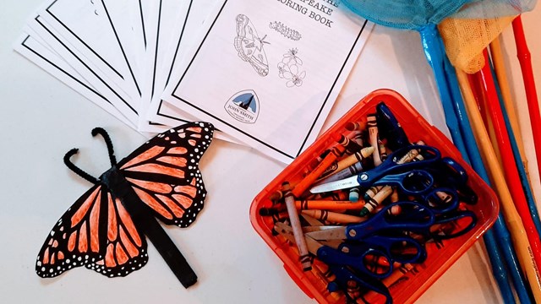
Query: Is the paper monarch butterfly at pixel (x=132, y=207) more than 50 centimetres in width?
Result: no
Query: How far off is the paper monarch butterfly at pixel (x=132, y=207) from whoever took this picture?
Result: Maybe 75.9 centimetres.
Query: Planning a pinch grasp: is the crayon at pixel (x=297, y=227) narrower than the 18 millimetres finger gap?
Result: yes
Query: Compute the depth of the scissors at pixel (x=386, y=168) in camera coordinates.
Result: About 72.1 centimetres.
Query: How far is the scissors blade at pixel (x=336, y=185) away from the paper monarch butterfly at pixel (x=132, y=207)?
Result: The distance is about 21.1 centimetres.
